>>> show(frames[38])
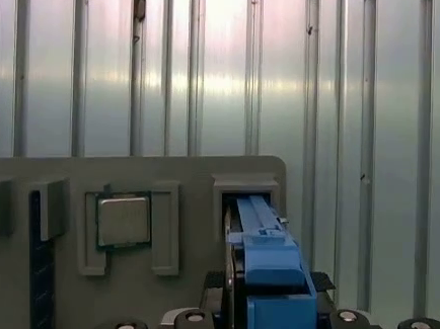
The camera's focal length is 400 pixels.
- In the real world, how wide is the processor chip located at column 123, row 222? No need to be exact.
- 3 cm
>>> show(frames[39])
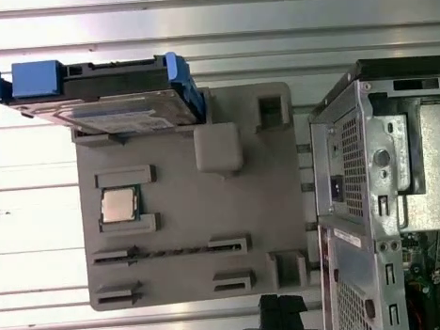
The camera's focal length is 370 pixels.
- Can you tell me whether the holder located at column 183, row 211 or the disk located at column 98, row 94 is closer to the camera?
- the disk
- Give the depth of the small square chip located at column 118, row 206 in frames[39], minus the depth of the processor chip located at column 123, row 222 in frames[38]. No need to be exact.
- 10 cm
